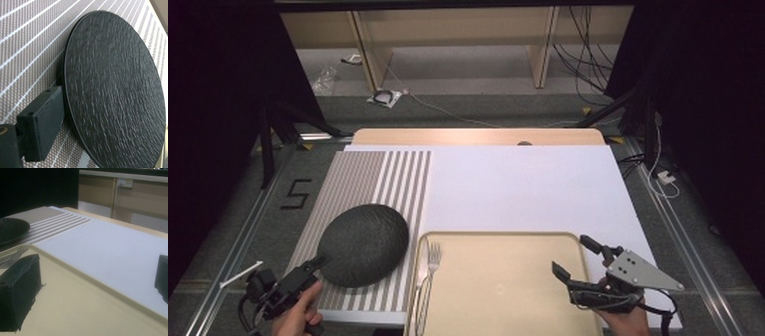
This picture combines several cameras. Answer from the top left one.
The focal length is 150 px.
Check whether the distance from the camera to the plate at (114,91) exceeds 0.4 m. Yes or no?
no

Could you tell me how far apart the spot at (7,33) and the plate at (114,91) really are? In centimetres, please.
12.7 cm

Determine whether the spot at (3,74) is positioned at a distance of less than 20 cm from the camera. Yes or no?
yes

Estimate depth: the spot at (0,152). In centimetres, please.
5.3 cm

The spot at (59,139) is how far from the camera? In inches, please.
5.4 in

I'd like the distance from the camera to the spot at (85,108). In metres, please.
0.145 m

